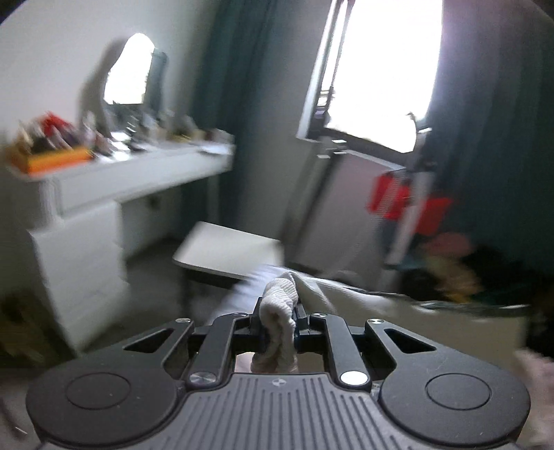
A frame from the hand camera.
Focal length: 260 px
nearer the camera? pixel 410,174 or pixel 198,238 Answer: The nearer to the camera, of pixel 410,174 and pixel 198,238, is pixel 410,174.
Can you tell how far pixel 410,96 is from the camera? [inches] Answer: From the viewpoint of this photo, pixel 410,96 is 48.0 inches away.
Report the point-to-point distance between pixel 278,223 and pixel 410,174. [inches] Answer: As the crow flies, pixel 278,223 to pixel 410,174 is 39.9 inches.
